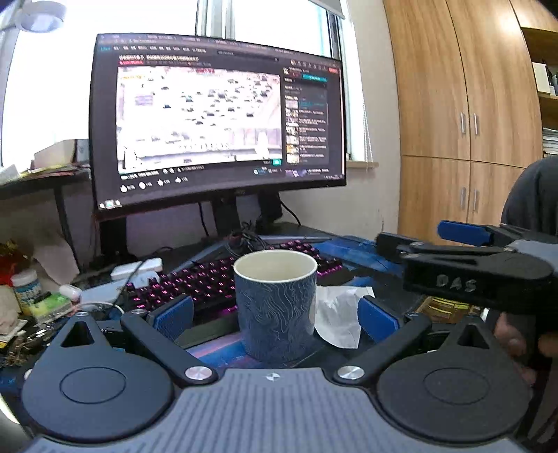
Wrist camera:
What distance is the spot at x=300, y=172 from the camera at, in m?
0.603 meters.
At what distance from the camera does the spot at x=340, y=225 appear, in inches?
40.1 inches.
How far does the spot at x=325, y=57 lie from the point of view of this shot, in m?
0.557 meters.
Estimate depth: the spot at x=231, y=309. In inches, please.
12.3 inches.
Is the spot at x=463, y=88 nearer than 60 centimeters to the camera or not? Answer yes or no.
No.
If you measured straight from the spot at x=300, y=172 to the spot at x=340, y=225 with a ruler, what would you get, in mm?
472 millimeters.
